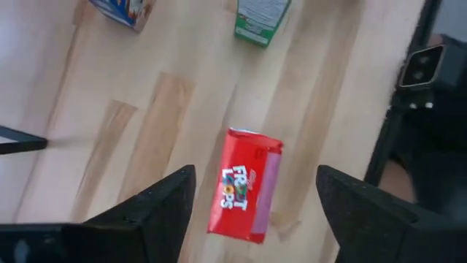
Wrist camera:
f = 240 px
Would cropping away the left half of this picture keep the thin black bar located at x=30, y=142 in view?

no

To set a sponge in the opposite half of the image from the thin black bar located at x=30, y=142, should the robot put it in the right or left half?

right

